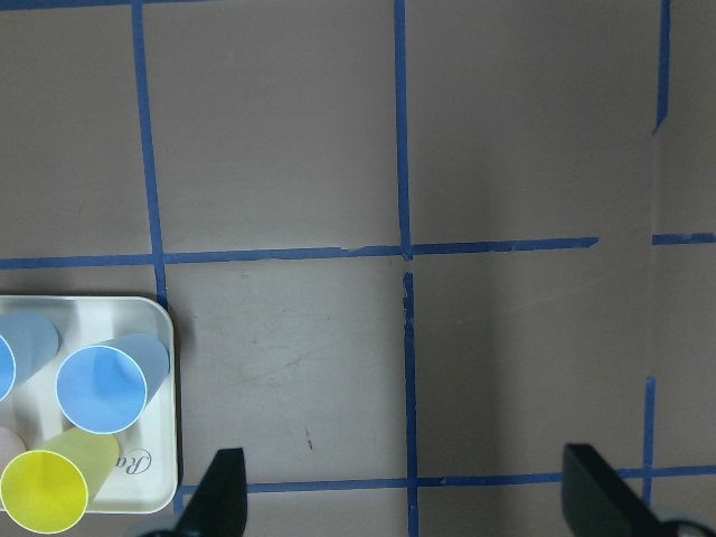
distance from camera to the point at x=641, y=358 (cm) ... 51.3
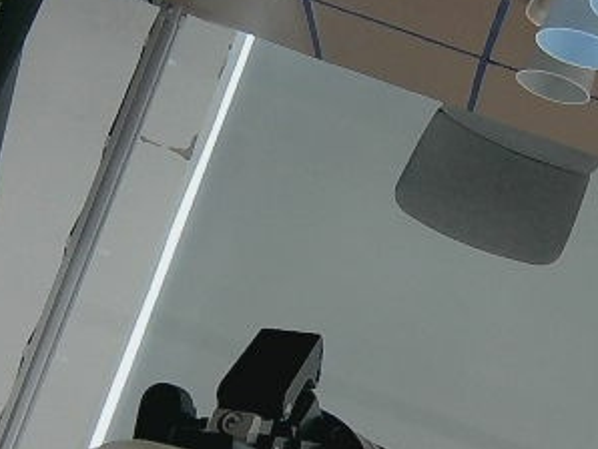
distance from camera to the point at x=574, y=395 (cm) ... 238.7
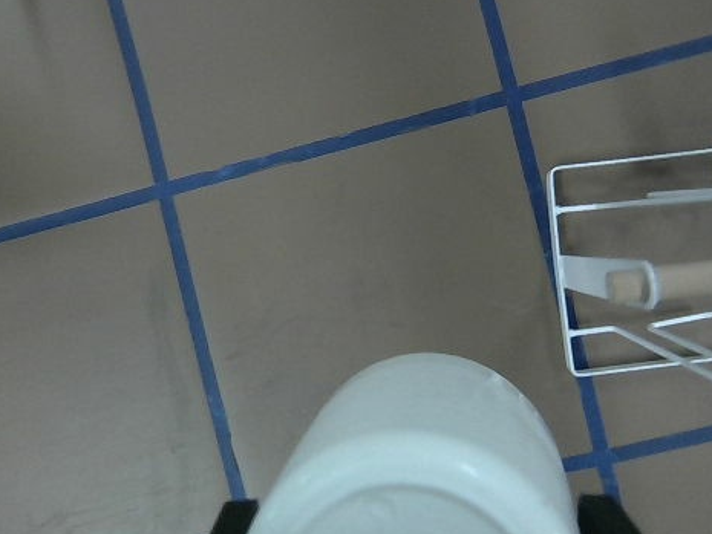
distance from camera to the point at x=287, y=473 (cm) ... 13.3
